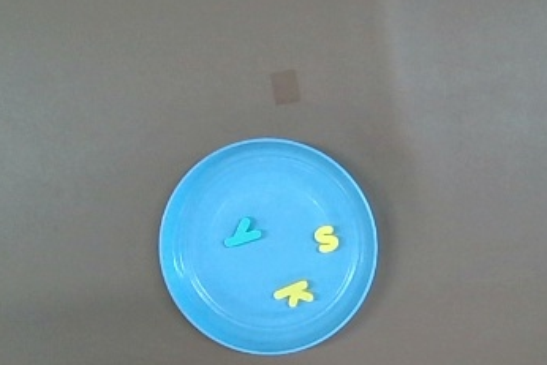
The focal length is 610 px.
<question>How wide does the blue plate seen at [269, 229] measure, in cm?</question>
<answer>19.7 centimeters</answer>
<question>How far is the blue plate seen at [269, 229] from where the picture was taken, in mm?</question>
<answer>573 millimeters</answer>
